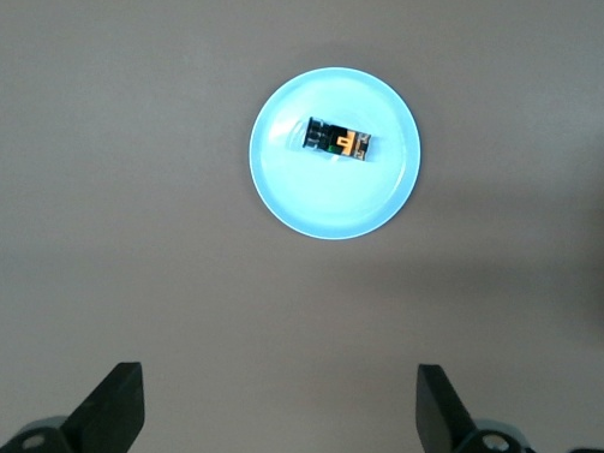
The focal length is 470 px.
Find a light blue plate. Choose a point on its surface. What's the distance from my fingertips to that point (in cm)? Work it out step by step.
Where the fingertips would meet: pixel (279, 390), depth ≈ 16.4 cm
Light blue plate: pixel (280, 179), depth ≈ 52.7 cm
Ahead = object depth - fingertip depth = 52.7 - 16.4 = 36.3 cm
Right of the fingertips ≈ -2.2 cm
Down from the fingertips ≈ -10.1 cm
Total distance = √(ahead² + right² + down²) = √(36.3² + (-2.2)² + (-10.1)²) = 37.7 cm
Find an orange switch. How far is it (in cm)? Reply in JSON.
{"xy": [339, 141], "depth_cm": 48.4}
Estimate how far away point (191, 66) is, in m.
0.522
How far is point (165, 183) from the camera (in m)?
0.541
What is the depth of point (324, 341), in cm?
55.5
